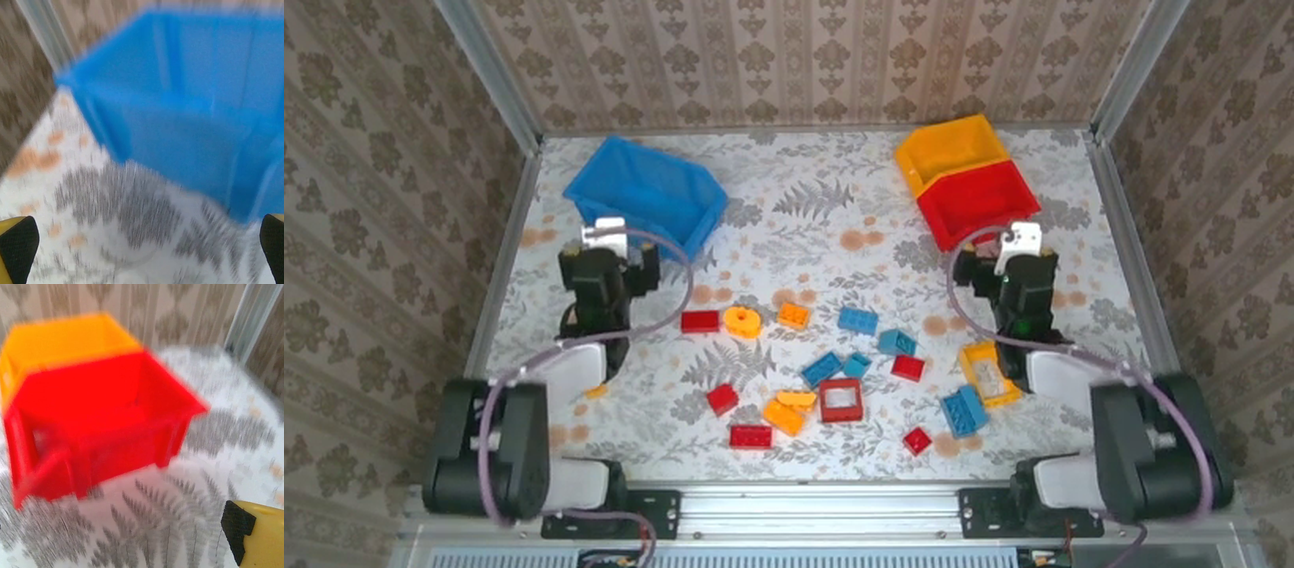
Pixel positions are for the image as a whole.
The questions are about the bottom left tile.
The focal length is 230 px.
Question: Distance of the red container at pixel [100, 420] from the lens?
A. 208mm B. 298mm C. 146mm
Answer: B

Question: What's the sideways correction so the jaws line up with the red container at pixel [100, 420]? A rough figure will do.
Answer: 8mm to the left

